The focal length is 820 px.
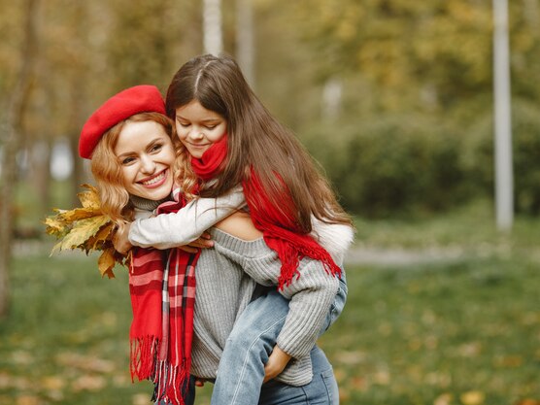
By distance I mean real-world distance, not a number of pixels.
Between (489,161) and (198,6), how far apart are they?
22.1 ft

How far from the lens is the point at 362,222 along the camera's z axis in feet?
49.7

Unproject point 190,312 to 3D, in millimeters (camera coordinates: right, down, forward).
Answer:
(-225, 311, 2315)

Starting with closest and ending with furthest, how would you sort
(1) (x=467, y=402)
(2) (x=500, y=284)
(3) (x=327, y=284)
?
(3) (x=327, y=284)
(1) (x=467, y=402)
(2) (x=500, y=284)

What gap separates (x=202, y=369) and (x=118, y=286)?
7.61 m

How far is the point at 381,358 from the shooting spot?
658cm

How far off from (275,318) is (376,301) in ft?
21.5

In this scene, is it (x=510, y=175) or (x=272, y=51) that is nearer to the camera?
(x=510, y=175)

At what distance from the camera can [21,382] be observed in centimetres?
597

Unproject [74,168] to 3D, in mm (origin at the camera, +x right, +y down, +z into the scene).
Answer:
(-5086, -883, 21153)

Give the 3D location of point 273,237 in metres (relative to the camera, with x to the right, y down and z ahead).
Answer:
(0.01, 0.10, 2.27)

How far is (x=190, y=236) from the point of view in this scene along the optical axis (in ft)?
7.38

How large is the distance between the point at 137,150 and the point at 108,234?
0.27 m

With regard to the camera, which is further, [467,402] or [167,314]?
[467,402]

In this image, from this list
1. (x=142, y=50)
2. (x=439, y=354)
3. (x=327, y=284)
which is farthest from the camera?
(x=142, y=50)

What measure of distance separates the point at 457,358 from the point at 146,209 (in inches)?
174

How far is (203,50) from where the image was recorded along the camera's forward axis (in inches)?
575

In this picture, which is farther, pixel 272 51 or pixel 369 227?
pixel 272 51

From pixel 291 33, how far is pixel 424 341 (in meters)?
20.4

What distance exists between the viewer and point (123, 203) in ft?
7.87

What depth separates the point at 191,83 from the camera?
231 cm

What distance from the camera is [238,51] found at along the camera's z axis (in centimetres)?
2766

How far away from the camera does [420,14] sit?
19.5 m
